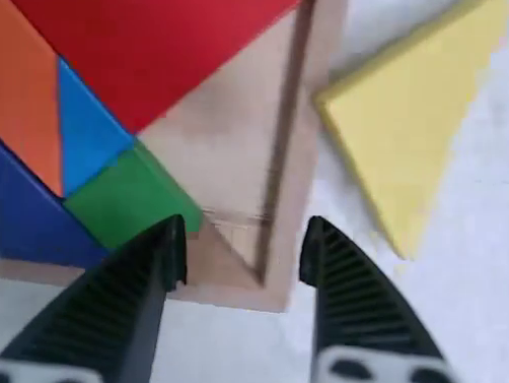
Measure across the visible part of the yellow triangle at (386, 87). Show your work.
True size ~ 4.2 cm
Edges: (343, 70), (463, 119)
Size in the image = sqrt((463 - 343)**2 + (119 - 70)**2) = 130 px
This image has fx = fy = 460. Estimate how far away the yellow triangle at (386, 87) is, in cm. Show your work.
Distance from the camera = focal length * true size / size in the image = 460 * 4.2 / 130 = 14.9 cm
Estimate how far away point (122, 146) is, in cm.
15.6
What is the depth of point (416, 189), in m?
0.156
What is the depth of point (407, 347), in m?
0.083
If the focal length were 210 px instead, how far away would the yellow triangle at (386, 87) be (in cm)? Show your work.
Distance from the camera = focal length * true size / size in the image = 210 * 4.2 / 130 = 6.8 cm
